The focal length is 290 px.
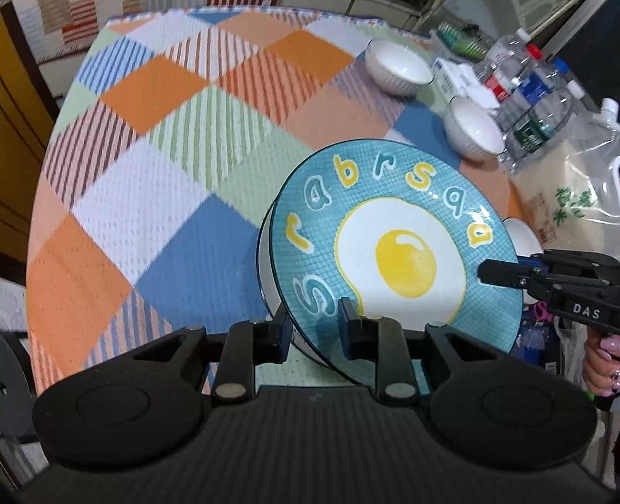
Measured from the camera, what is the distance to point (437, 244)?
0.681 feet

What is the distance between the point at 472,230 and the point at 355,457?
217 millimetres

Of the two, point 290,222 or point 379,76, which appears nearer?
point 290,222

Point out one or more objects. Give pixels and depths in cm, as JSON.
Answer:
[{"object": "teal egg plate", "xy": [391, 248], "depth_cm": 19.7}]

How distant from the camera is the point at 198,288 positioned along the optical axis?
24.7 cm

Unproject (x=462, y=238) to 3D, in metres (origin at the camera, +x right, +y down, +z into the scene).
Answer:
(0.123, 0.000, 0.213)

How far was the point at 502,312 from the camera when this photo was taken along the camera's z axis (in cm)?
17.8

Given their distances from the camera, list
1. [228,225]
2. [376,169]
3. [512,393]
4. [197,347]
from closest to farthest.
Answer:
[512,393]
[197,347]
[376,169]
[228,225]

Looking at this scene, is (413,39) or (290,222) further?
(413,39)

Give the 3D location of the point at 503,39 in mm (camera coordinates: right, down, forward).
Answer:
(395, -413, 389)

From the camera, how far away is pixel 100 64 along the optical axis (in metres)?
0.30

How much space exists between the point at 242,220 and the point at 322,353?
183 mm

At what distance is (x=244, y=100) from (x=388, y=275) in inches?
11.45

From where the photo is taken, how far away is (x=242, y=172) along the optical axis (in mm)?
302

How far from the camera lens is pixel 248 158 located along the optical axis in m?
0.31

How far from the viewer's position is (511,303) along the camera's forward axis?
0.18 meters

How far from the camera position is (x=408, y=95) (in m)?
0.41

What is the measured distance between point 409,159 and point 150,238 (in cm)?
24.6
